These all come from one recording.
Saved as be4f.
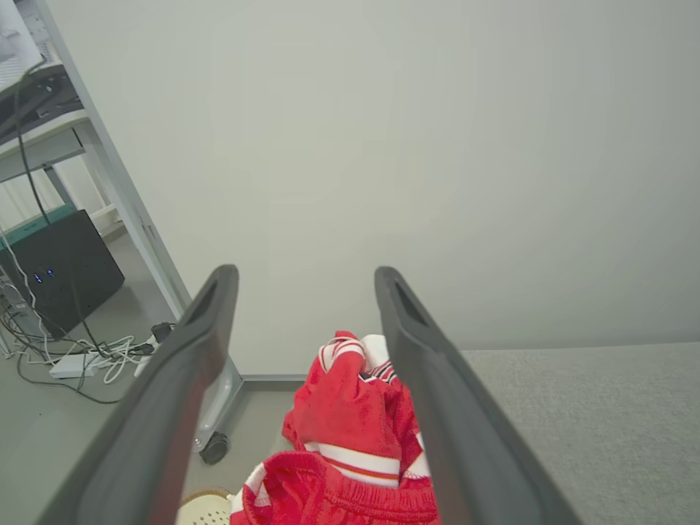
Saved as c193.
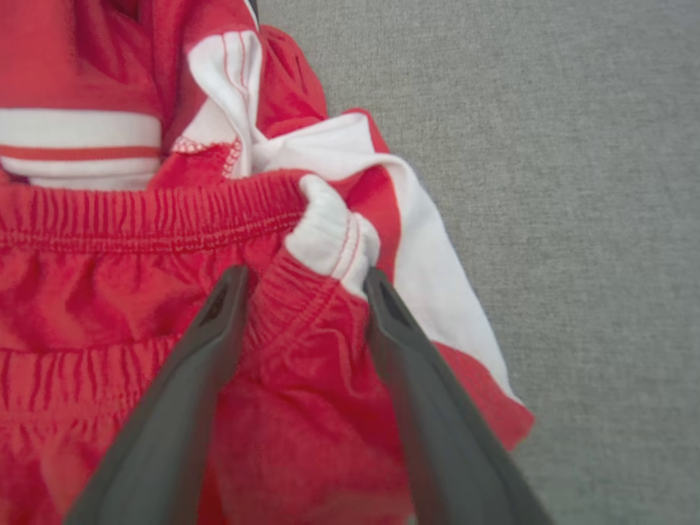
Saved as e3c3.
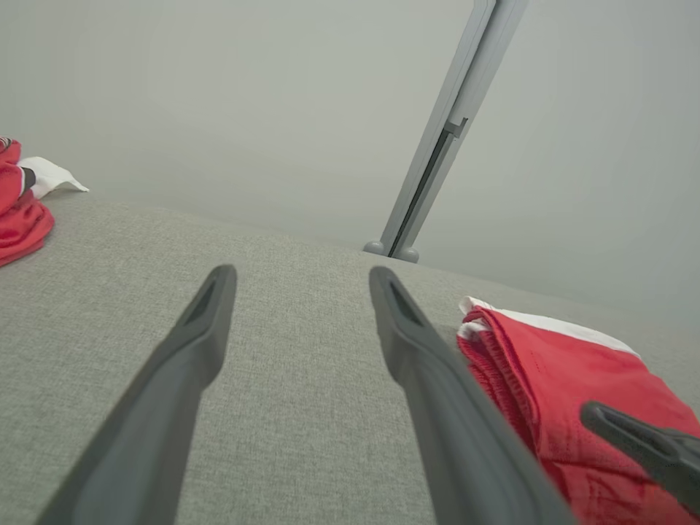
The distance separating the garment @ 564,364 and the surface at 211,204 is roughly 0.60 m.
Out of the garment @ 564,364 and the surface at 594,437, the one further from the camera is the garment @ 564,364.
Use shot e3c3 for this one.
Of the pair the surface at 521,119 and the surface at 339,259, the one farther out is the surface at 521,119.
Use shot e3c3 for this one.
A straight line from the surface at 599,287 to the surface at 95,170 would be 1.05 m long.
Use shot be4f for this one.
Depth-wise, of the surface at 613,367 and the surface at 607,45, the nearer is the surface at 613,367.
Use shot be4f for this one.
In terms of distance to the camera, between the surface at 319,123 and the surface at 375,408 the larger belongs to the surface at 319,123.
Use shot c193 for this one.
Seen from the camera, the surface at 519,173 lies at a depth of 0.13 m.
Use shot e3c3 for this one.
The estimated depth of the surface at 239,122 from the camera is 0.58 m.
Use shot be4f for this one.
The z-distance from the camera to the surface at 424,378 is 0.07 m.
